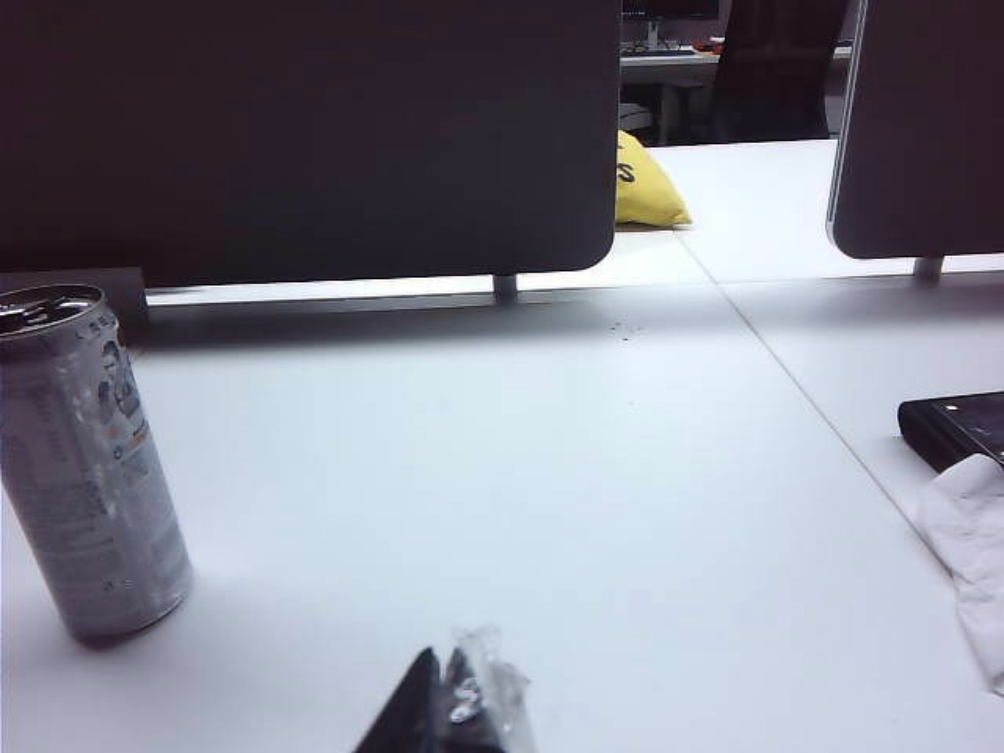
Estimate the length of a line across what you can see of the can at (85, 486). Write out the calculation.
Physical span ≈ 15.3 cm
Edges: (26, 290), (129, 631)
Span in the image = √((129 - 26)² + (631 - 290)²) = 356 px
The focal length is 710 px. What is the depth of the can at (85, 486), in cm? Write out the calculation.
Distance = focal length · physical span / span in the image = 710 · 15.3 / 356 = 30.5 cm
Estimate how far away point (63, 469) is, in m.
0.274
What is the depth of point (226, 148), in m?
0.587
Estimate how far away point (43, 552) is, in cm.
29.1
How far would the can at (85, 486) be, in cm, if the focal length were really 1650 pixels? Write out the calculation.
Distance = focal length · physical span / span in the image = 1650 · 15.3 / 356 = 70.9 cm
